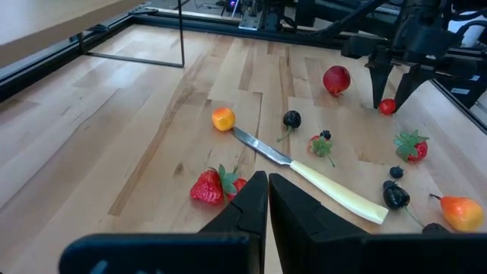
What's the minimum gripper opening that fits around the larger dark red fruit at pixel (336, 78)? 4.8 cm
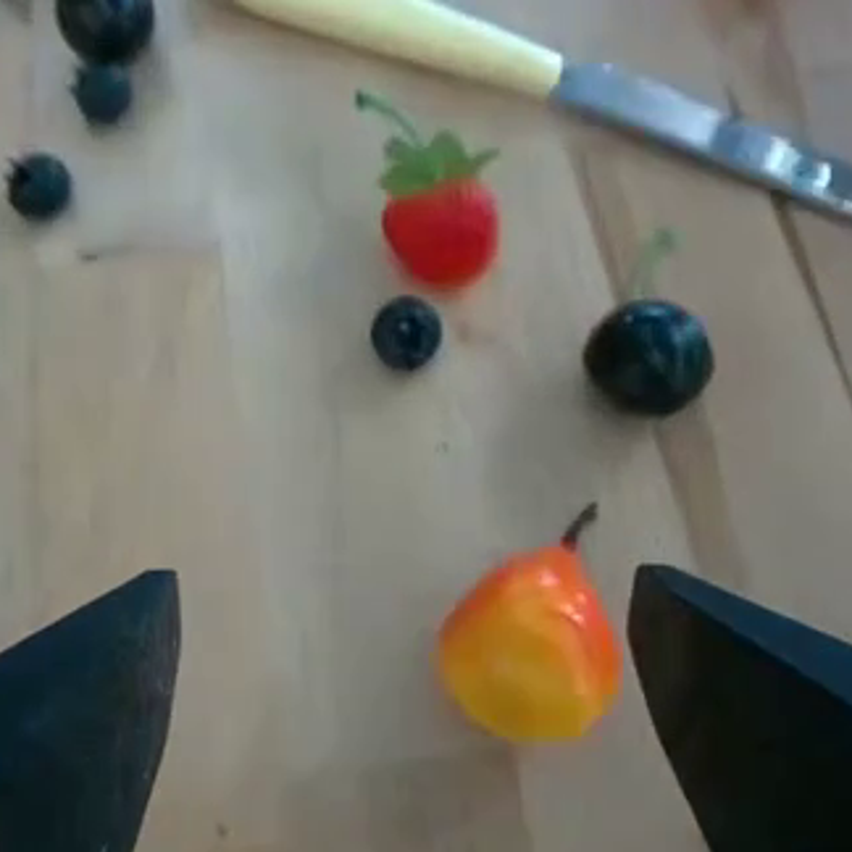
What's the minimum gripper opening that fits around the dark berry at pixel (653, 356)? 2.3 cm
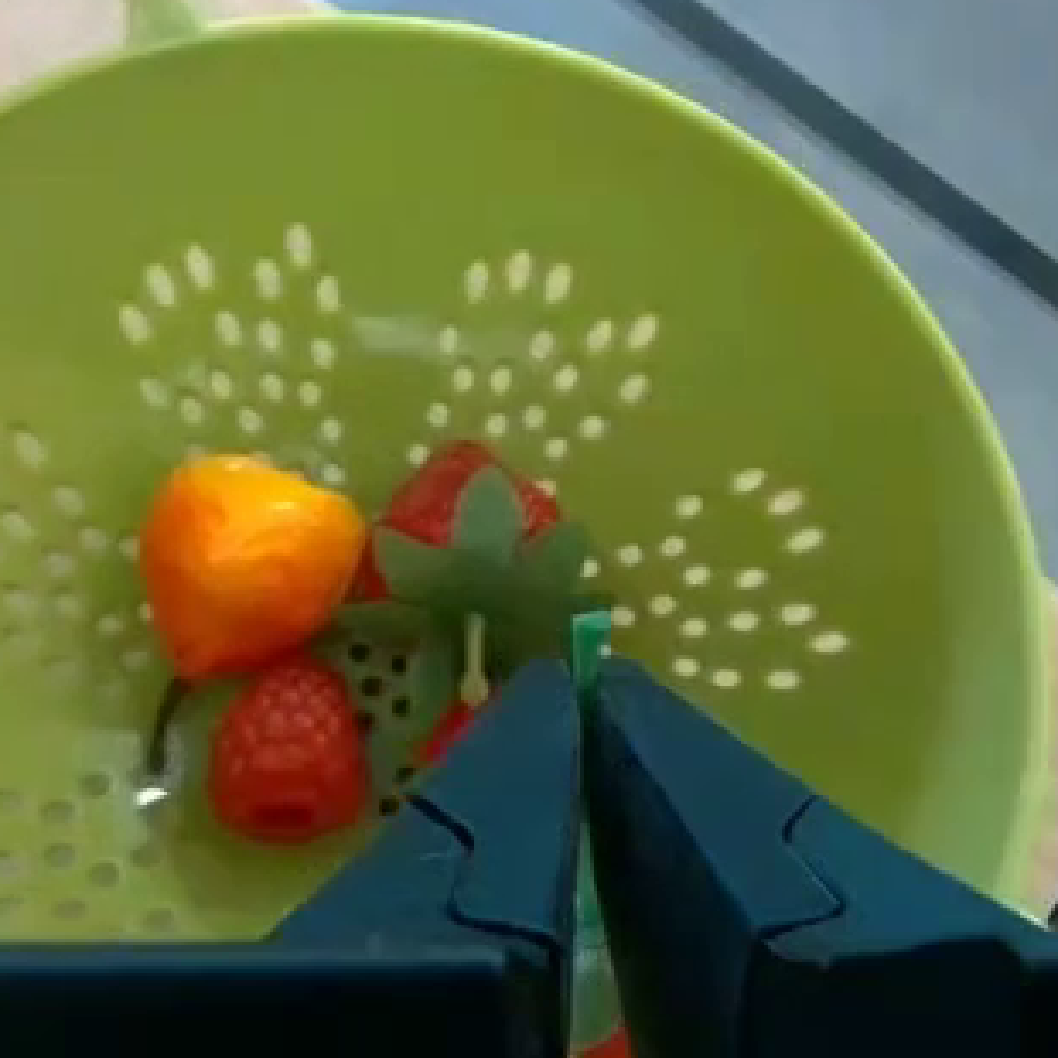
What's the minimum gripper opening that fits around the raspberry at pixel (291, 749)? 2.0 cm
